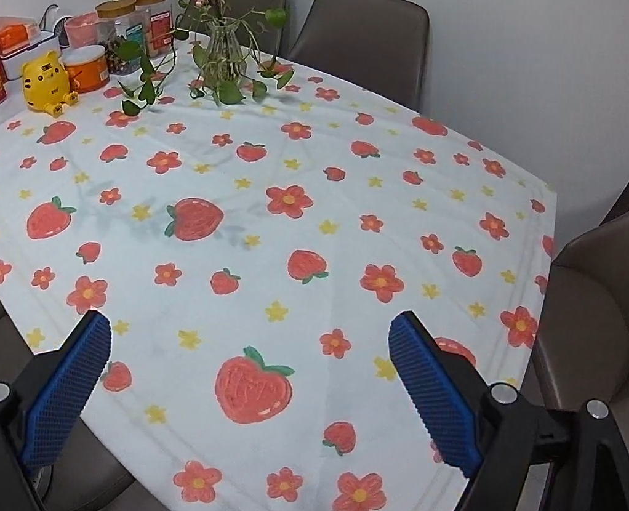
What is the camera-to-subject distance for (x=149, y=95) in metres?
0.602

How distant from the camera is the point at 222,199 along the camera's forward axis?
52.6 cm

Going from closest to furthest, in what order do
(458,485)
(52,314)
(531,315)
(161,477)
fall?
(161,477) < (458,485) < (52,314) < (531,315)

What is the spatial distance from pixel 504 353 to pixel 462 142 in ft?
1.477

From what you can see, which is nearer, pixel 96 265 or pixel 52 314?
pixel 52 314

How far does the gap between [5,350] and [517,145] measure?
60.83 inches

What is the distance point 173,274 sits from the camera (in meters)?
0.439

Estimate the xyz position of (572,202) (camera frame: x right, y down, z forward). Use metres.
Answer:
(0.934, -0.151, 1.114)

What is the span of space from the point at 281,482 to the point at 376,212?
1.259 feet

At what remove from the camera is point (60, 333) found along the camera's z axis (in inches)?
14.21

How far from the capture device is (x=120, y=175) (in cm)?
52.8

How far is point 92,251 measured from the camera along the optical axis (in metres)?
0.438

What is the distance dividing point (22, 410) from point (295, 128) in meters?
0.653

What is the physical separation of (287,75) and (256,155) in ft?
0.626

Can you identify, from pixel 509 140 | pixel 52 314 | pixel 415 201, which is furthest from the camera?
pixel 509 140

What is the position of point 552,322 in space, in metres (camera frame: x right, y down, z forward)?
(0.652, 0.196, 0.868)

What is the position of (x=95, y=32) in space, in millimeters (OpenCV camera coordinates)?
(-499, -521, 664)

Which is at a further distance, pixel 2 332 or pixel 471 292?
pixel 2 332

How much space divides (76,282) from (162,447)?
234 millimetres

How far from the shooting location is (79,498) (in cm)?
46.1

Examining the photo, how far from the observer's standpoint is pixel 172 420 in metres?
0.335

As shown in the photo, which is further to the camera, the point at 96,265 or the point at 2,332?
the point at 2,332

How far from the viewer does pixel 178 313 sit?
1.341ft
